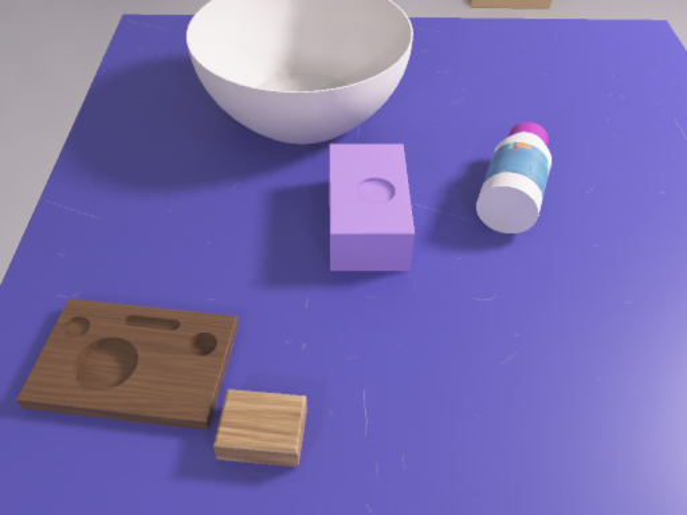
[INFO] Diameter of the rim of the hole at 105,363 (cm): 3.7 centimeters
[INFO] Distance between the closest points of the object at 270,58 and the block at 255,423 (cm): 20.7 centimeters
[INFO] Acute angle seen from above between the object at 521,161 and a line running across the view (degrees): 70°
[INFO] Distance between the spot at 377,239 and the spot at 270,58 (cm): 25.4 centimeters
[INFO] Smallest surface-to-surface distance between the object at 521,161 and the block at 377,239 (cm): 4.8 centimeters
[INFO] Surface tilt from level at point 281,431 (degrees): 0°
